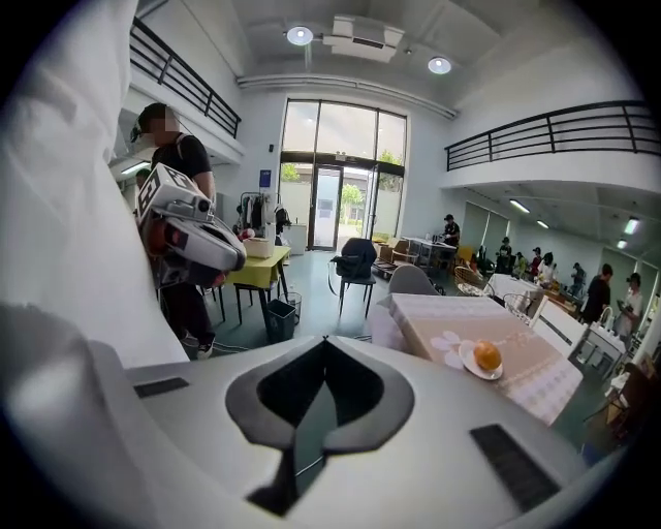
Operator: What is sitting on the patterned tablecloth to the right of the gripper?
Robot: A plate with a round, orange-brown item on it.
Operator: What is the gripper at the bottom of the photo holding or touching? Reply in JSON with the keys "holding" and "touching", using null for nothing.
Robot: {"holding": null, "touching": null}
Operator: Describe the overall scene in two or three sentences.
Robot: This is a wide, fisheye view of a large, high-ceilinged room with white walls, railed balconies and tall glass doors at the back. Tables and chairs are spread around the room, and several people are standing on the right side. On the left, a person in dark clothes stands beside a piece of robotic equipment.
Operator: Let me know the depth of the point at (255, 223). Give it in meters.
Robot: About 3.43 m from the camera.
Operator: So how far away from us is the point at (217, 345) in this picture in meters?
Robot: Maybe 1.06 m.
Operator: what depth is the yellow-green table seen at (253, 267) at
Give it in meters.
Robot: 0.93 m from the camera.
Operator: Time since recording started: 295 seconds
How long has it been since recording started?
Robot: It has been 295 seconds since recording started.
